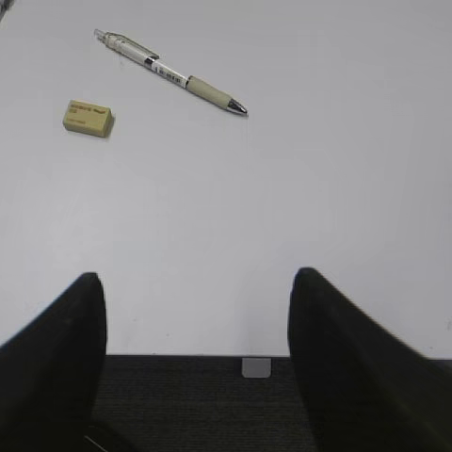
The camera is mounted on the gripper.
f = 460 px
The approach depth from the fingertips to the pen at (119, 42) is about 31cm.
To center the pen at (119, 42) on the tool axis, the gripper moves 6cm left and 4cm up.
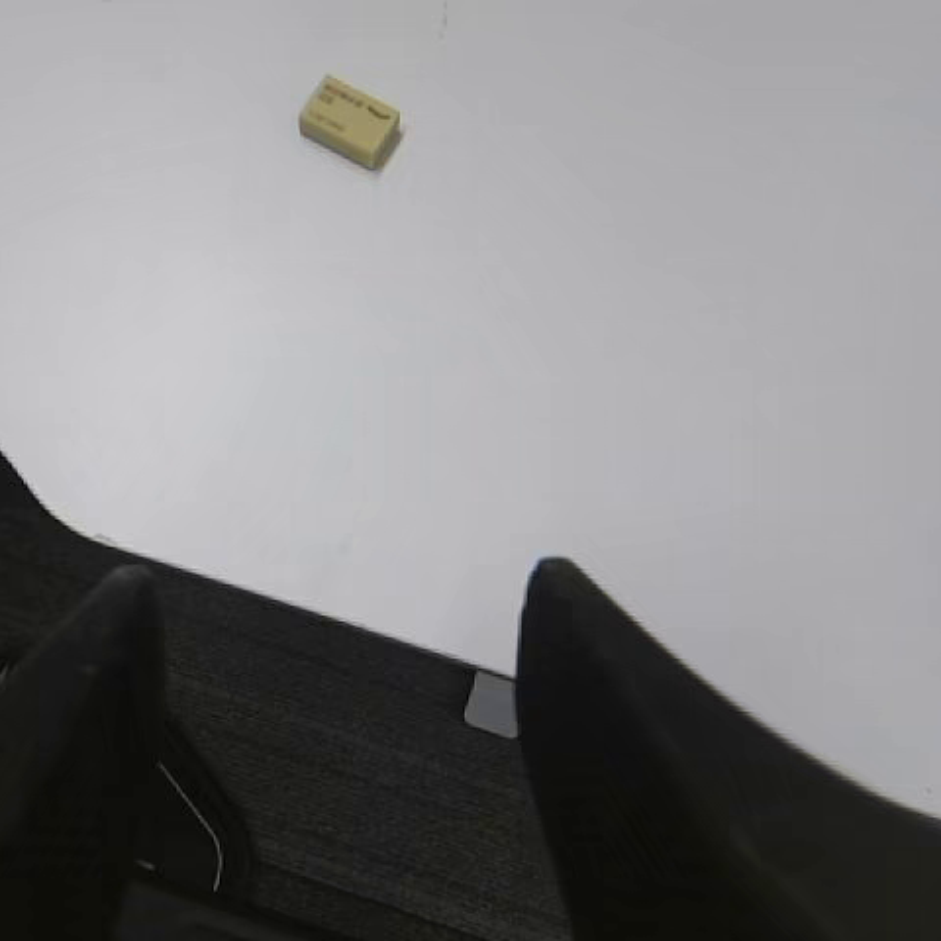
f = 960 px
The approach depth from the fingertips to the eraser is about 27cm.
